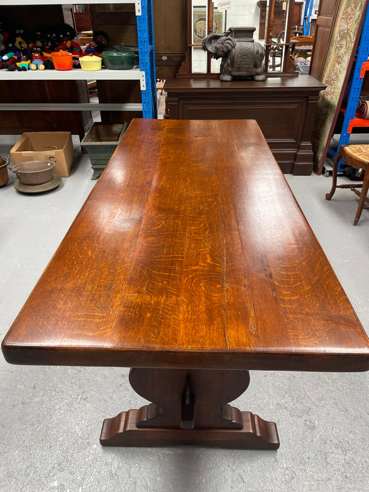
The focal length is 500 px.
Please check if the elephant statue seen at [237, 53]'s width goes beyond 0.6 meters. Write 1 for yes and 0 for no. 0
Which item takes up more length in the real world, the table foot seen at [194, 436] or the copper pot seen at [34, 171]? The table foot
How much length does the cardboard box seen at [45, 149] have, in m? Around 0.42 meters
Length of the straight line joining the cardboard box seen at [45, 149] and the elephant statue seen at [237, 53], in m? Around 1.47 meters
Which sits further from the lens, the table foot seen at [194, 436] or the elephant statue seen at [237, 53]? The elephant statue
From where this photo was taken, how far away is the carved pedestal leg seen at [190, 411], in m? Around 1.73 meters
